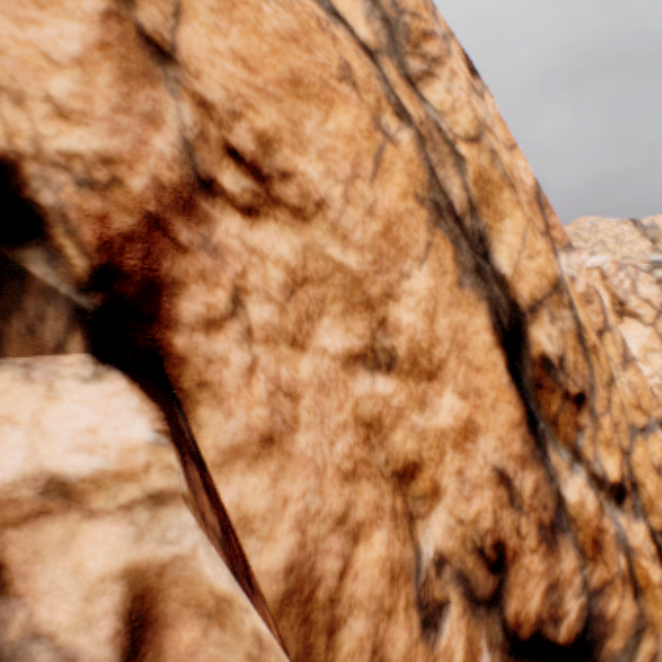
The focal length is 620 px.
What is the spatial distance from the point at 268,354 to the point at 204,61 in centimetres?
268

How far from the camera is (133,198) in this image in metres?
4.36

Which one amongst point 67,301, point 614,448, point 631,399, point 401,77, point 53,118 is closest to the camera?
point 67,301

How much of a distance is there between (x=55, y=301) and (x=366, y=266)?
3420mm

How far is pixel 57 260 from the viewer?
374 centimetres

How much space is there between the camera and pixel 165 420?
136 inches

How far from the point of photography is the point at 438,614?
5.96 metres

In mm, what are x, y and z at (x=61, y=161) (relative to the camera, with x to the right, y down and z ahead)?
(-1701, -1069, 3993)

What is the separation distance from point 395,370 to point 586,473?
13.6 ft

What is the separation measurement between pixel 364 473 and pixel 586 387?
5.23 meters

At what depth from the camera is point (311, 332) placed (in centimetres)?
562

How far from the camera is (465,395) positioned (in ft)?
23.5

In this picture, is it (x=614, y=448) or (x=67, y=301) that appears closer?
(x=67, y=301)

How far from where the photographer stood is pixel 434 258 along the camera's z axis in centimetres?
736

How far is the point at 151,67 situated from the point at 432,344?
3.91m

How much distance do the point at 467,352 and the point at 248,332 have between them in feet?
11.1

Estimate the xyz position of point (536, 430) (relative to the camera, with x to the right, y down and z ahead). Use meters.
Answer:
(2.68, 1.31, 8.09)

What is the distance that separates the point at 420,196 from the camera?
24.5ft

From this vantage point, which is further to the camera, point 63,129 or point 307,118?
point 307,118

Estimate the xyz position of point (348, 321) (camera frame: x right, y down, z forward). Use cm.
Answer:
(17, -9, 608)

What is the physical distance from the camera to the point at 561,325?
9.31 metres

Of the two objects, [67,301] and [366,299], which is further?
[366,299]

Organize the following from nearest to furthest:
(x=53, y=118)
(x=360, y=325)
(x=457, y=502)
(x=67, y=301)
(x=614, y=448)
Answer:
(x=67, y=301), (x=53, y=118), (x=360, y=325), (x=457, y=502), (x=614, y=448)
